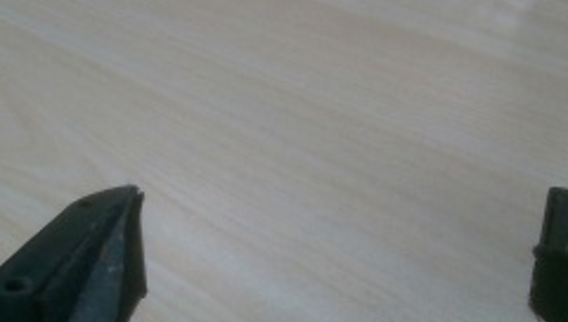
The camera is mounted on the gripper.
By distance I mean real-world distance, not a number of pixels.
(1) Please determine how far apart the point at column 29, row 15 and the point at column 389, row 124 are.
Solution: 190 millimeters
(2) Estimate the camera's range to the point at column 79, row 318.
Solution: 71 millimeters
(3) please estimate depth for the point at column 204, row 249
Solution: 164 millimeters
